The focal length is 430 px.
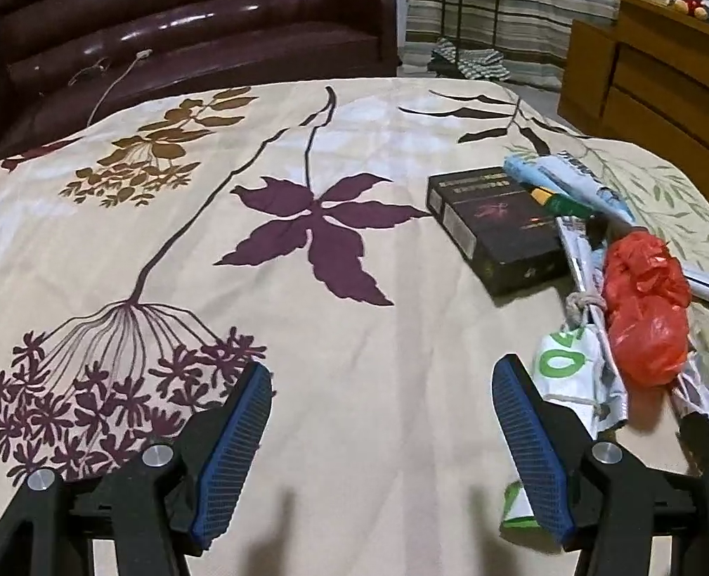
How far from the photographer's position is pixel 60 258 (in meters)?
0.248

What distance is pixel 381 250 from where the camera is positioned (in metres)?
0.245

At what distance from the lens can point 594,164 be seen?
0.314 meters

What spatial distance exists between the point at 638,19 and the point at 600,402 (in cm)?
164.3

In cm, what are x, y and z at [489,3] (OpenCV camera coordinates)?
(65.1, -140.0, 171.6)

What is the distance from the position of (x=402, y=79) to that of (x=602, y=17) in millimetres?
1896

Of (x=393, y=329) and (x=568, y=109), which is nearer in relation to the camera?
(x=393, y=329)

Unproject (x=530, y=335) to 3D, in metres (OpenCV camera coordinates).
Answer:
(0.086, 0.024, 0.199)

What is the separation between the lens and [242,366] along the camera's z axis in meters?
0.191

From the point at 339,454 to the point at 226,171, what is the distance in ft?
0.775

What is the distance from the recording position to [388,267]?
0.234m

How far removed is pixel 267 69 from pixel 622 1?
1.417 meters

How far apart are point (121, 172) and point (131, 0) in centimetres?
188.8

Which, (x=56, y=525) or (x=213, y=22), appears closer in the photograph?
(x=56, y=525)

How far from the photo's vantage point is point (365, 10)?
5.429 feet

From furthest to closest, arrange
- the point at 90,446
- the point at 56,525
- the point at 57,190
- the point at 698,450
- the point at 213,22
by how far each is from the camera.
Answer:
the point at 213,22, the point at 57,190, the point at 90,446, the point at 698,450, the point at 56,525

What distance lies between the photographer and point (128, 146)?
363mm

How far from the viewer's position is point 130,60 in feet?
5.082

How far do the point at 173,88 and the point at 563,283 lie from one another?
62.25 inches

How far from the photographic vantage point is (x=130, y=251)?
0.824 ft

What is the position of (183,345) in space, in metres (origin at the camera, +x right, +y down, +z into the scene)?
(-0.083, 0.029, 0.197)

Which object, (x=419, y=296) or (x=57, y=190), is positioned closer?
(x=419, y=296)

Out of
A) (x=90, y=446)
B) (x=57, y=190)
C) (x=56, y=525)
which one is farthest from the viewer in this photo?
(x=57, y=190)
